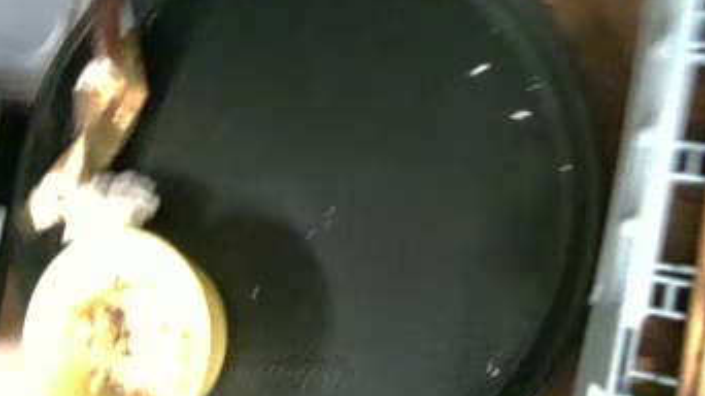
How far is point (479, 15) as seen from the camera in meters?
0.385

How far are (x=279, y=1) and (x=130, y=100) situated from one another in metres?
0.113

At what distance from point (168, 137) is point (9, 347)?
18.0cm

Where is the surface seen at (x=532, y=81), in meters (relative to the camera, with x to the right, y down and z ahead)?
(0.099, -0.064, 0.370)

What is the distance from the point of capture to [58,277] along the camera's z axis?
1.277 feet

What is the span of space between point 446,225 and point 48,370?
0.801 ft

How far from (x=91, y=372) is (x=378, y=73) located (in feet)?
0.805

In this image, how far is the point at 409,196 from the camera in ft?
1.253

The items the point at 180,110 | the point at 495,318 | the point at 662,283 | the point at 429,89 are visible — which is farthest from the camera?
the point at 180,110

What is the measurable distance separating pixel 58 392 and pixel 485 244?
0.257 metres

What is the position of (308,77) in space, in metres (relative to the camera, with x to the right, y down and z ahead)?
(-0.027, -0.074, 0.411)

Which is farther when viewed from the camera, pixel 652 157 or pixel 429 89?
pixel 429 89

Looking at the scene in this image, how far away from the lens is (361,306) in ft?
1.246

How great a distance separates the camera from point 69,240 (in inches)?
16.36

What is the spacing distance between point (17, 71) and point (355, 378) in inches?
12.27

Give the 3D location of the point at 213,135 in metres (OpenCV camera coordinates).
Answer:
(-0.088, -0.040, 0.424)

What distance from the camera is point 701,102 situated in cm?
33.9

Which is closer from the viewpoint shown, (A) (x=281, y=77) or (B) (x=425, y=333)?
(B) (x=425, y=333)

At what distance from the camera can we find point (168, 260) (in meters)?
0.381

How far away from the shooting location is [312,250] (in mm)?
394

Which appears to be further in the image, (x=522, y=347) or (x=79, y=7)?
(x=79, y=7)

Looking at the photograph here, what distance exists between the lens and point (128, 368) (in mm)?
389

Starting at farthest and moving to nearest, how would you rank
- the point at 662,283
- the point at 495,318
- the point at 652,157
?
the point at 495,318
the point at 662,283
the point at 652,157
